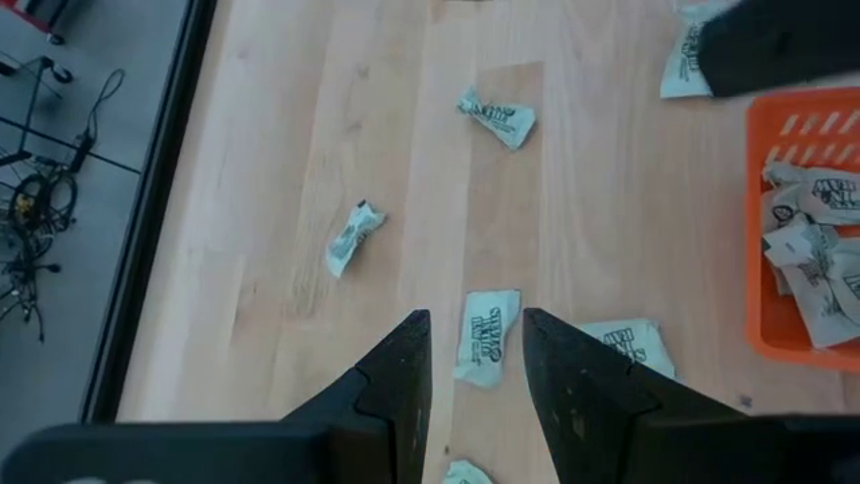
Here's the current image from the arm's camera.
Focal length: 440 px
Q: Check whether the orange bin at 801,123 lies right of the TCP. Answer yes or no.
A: Yes
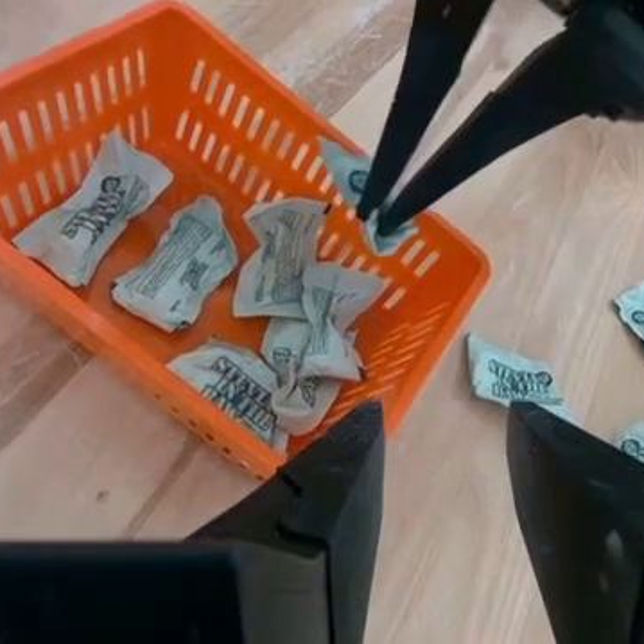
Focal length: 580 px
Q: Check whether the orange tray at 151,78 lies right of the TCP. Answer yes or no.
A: No
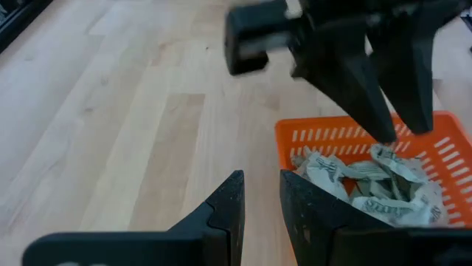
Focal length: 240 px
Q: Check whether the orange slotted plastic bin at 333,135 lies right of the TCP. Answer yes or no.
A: Yes
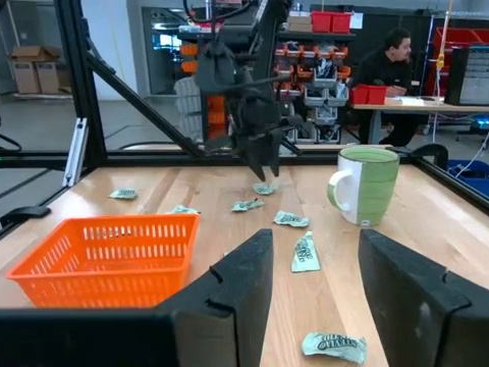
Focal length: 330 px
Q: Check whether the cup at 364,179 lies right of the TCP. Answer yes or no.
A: Yes
